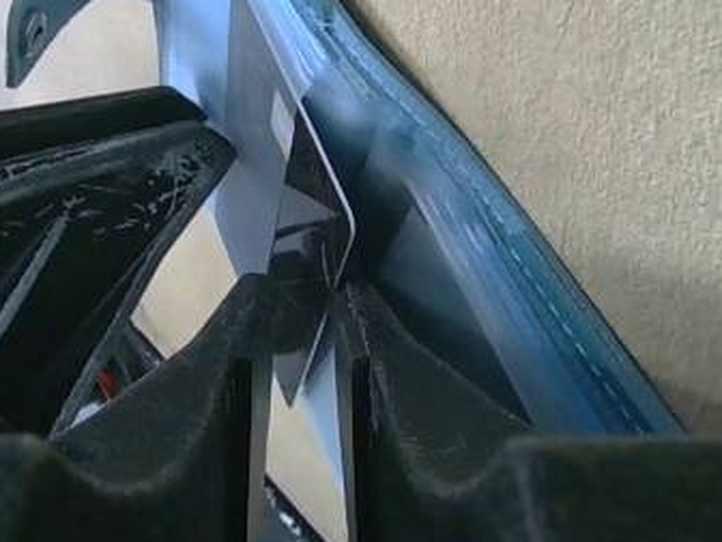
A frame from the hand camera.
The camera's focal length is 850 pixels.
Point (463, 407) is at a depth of 8.9 cm.
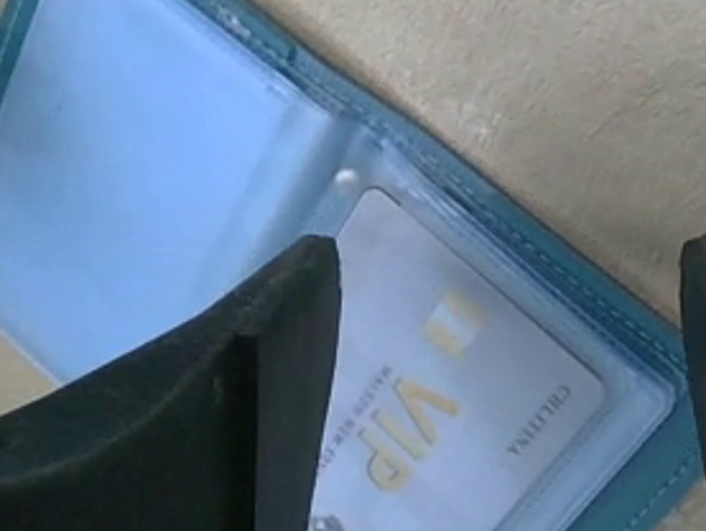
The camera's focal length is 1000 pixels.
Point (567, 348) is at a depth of 16.7 cm.
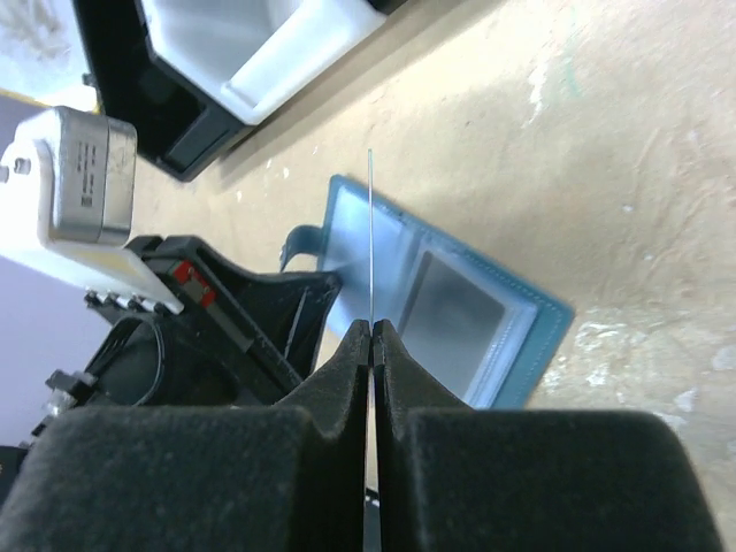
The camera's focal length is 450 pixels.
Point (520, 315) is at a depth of 19.7 cm.
